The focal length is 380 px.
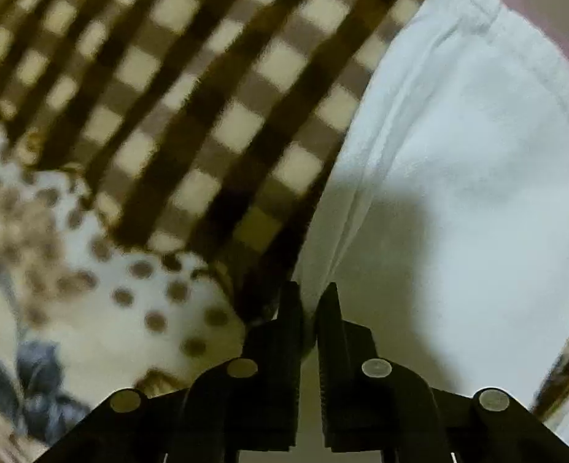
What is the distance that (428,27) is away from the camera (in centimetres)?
13.0

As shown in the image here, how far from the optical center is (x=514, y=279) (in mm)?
156

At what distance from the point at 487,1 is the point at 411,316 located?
5.83 inches

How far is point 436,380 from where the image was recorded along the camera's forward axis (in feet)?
0.527

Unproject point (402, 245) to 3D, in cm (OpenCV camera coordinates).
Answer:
(4.8, 0.6, 14.9)

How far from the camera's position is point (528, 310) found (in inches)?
6.28

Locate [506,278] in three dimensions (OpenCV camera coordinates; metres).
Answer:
(0.104, 0.024, 0.156)

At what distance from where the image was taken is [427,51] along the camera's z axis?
0.428 feet

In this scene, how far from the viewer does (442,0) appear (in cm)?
13.1

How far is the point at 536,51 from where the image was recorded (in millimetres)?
136

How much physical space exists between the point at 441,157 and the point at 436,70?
3.6 cm

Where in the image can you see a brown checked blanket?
[163,43]

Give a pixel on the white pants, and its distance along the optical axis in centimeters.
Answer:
[469, 158], 14.4 centimeters

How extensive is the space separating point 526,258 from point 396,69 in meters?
0.110

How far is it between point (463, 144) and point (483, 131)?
12 millimetres

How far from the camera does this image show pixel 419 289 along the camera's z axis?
153mm
